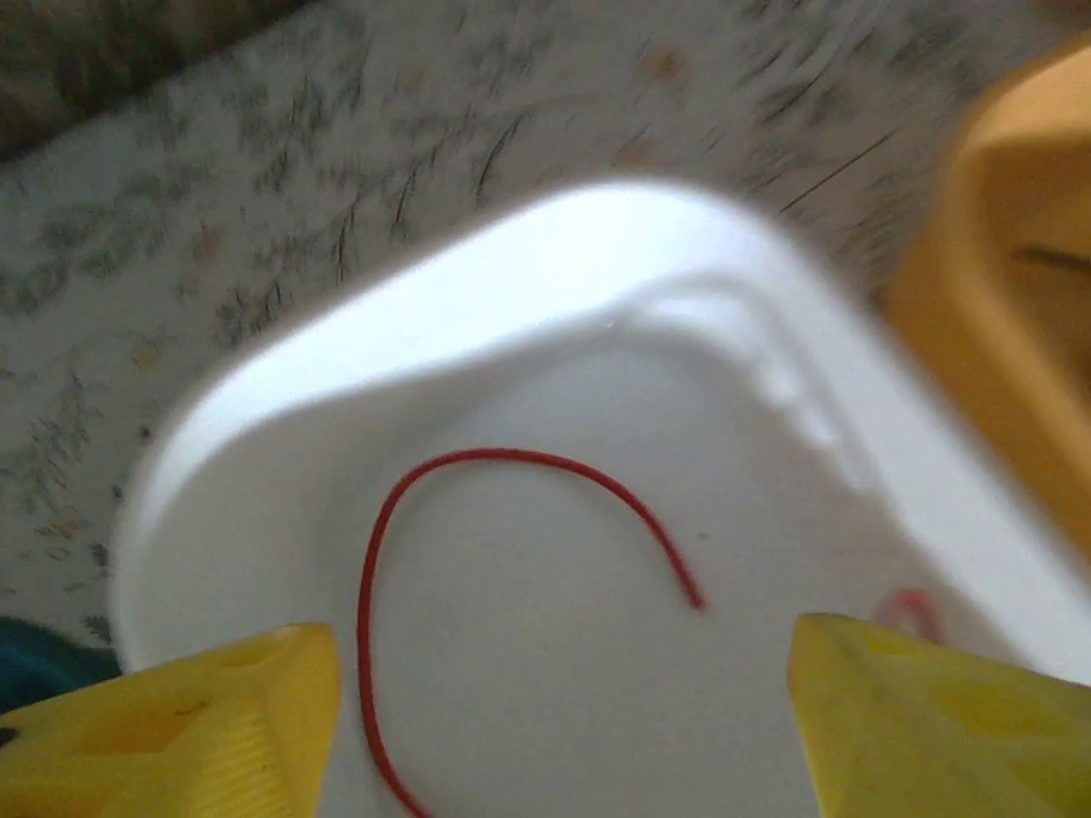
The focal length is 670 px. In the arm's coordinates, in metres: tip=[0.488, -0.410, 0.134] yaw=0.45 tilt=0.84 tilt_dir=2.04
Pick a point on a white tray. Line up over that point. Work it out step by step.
White tray: pixel (563, 239)
Going straight down, the gripper lands at: (573, 664)
Gap right in the picture ~ 0.001 m
Gap up in the picture ~ 0.103 m
Picture right, in the arm's axes = (cos(yaw), sin(yaw)) = (cos(0.45), sin(0.45)) = (0.900, 0.435)
Picture up, in the arm's axes = (-sin(yaw), cos(yaw)) = (-0.435, 0.900)
Move = gap right * picture right + gap up * picture up = 0.001 * (0.900, 0.435) + 0.103 * (-0.435, 0.900) = (-0.044, 0.093) m
Goal = tip + move = (0.488, -0.410) + (-0.044, 0.093) = (0.444, -0.317) m
Length of the move = sqrt((-0.044)**2 + 0.093**2) = 0.103 m
Lined up to begin with (within 0.02 m)? 0.103 >= 0.02, so no
